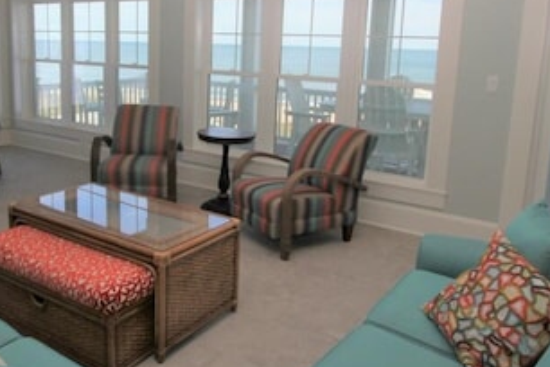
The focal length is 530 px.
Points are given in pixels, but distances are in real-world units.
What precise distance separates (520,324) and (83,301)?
5.06ft

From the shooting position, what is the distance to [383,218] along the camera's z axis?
4358 millimetres

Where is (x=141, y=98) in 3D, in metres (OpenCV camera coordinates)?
(-1.50, -0.95, 5.71)

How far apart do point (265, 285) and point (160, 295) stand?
1012 mm

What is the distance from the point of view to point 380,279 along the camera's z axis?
339 centimetres

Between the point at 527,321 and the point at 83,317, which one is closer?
the point at 527,321

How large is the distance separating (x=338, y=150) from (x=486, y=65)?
116cm

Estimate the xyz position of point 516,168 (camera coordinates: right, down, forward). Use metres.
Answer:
(1.63, -0.12, 3.83)

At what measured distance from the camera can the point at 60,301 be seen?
87.0 inches

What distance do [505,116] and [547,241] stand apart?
2.09 metres

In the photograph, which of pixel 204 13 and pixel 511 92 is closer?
pixel 511 92

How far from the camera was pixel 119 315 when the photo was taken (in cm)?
215

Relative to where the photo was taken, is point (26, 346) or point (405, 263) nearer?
point (26, 346)

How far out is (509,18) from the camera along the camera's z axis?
3653mm

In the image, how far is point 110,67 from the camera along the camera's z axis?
572 centimetres

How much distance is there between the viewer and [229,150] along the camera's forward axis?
489cm

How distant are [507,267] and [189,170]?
3.84 metres

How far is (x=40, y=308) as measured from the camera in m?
2.30

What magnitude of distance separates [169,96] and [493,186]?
3045mm

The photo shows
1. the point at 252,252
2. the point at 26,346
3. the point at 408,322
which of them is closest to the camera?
the point at 26,346

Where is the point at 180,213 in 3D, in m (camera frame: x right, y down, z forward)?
(-0.52, 0.16, 2.87)

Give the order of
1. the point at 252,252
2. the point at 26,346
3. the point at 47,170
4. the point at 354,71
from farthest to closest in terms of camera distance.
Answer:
the point at 47,170
the point at 354,71
the point at 252,252
the point at 26,346

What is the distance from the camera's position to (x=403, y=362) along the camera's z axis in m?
1.73
